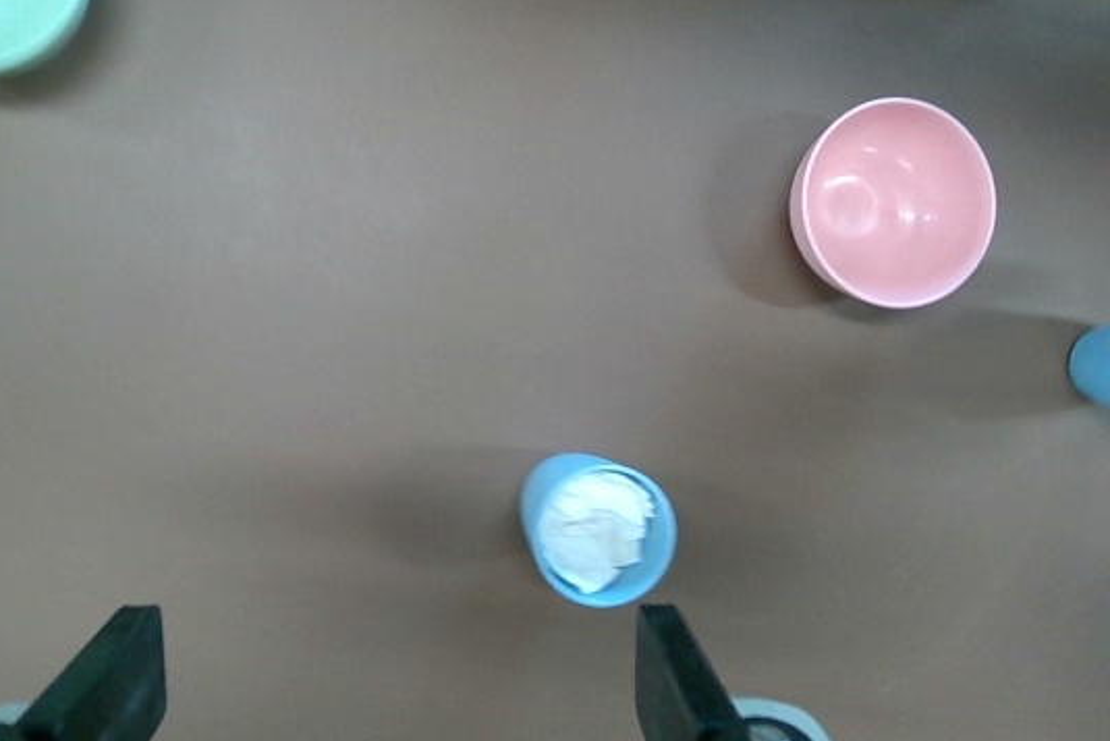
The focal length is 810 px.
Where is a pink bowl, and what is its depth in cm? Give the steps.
Location: (891, 206)
Edges: (850, 292), (941, 110)
Apparent size = √((941 − 850)² + (292 − 110)²) = 203 px
Physical size ≈ 13.1 cm
Distance from the camera = focal length × physical size ÷ apparent size = 810 × 13.1 ÷ 203 = 52.3 cm
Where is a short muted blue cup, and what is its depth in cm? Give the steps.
Location: (559, 470)
Edges: (567, 599), (620, 466)
Apparent size = √((620 − 567)² + (599 − 466)²) = 143 px
Physical size ≈ 8.1 cm
Distance from the camera = focal length × physical size ÷ apparent size = 810 × 8.1 ÷ 143 = 45.9 cm
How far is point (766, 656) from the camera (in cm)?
56.3
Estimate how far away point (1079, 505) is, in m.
0.587
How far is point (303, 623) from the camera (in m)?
0.530
